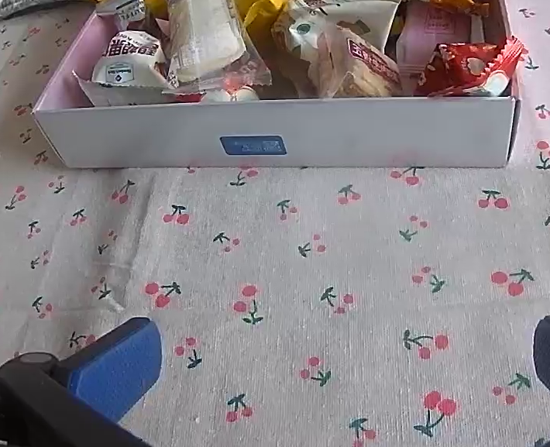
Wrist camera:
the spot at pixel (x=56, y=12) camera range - 0.47 m
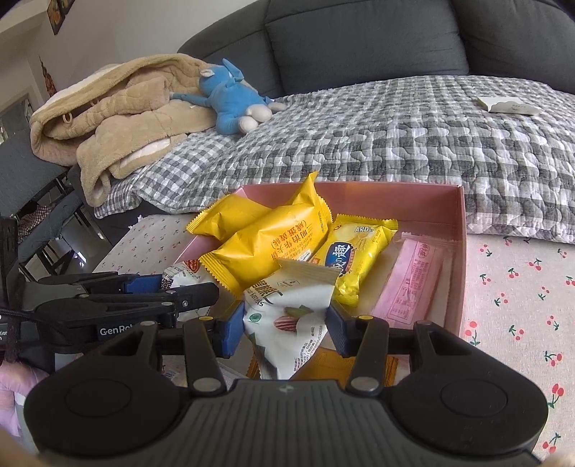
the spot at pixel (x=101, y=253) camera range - 1.77 m
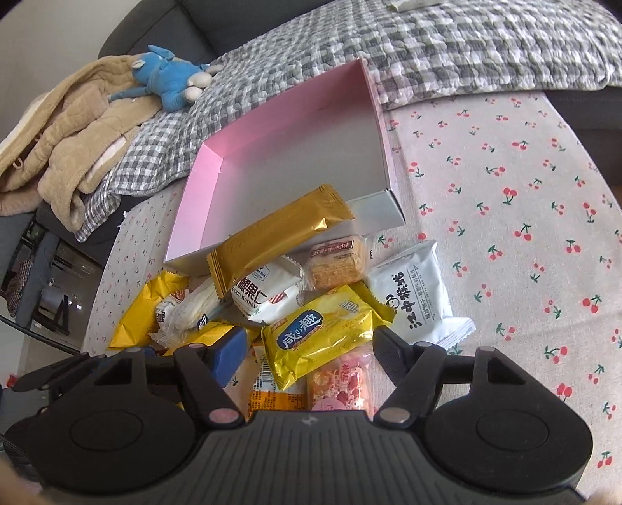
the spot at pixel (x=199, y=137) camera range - 0.42 m
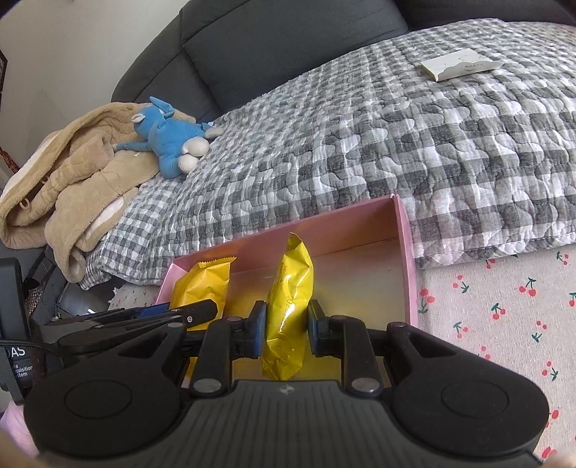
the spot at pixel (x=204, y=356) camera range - 0.07 m
